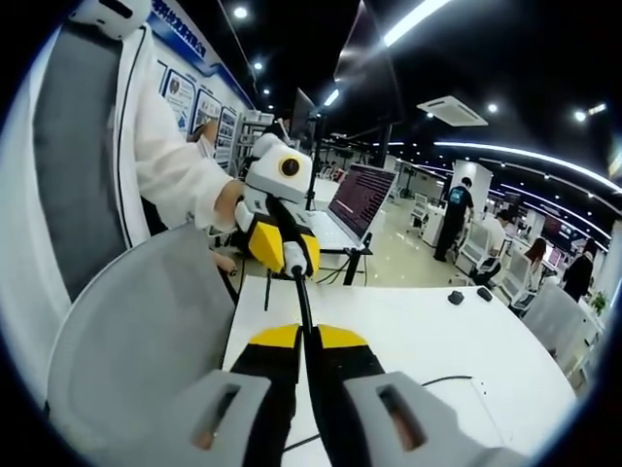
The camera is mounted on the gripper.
Input: I need to know which of the gland located at (295, 260) and point (427, 247) is farther from the camera.
Output: Point (427, 247) is the more distant one.
Input: I need to know which of point (445, 375) and point (431, 183) is farther from the camera.
Output: Point (431, 183) is the more distant one.
Input: I need to know which of point (156, 145) and point (256, 300) is farther from the camera.
Output: Point (256, 300) is the more distant one.
Input: I need to know which of point (312, 125) and point (275, 333) is farther from the camera.
Output: Point (312, 125) is the more distant one.
Input: Can you measure point (427, 247) to the gland located at (295, 260)?
Output: Somewhere around 4.219 m.
Input: Estimate the real-world distance between point (431, 183) and point (256, 300).
Output: Around 6.151 m.
Input: How far does point (312, 125) sit from point (445, 375)?
Output: Roughly 1.711 m.
Input: How far are point (156, 145) and point (275, 333) from each other?
Output: 0.372 m or so.
